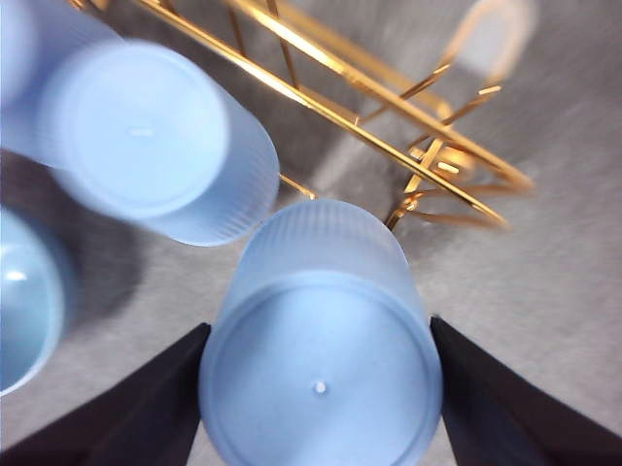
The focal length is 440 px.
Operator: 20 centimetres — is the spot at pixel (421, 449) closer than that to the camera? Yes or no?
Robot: yes
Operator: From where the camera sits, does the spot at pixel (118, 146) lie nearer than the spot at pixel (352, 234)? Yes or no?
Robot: no
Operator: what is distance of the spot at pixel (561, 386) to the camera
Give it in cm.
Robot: 30.1
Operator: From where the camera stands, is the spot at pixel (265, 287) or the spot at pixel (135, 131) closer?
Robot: spot at pixel (265, 287)
